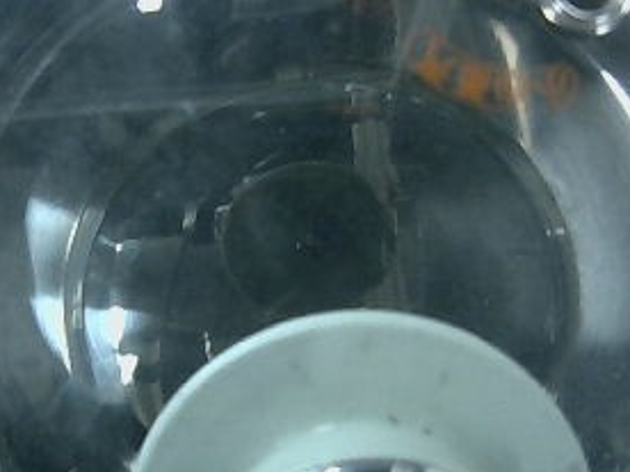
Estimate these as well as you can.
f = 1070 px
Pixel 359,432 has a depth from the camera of 15 cm.
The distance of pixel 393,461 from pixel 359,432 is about 1 cm.
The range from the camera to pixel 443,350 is 15 cm.
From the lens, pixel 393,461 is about 14 cm away.
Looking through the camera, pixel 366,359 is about 15 cm away.
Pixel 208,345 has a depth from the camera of 26 cm.
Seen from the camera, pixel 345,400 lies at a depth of 15 cm.
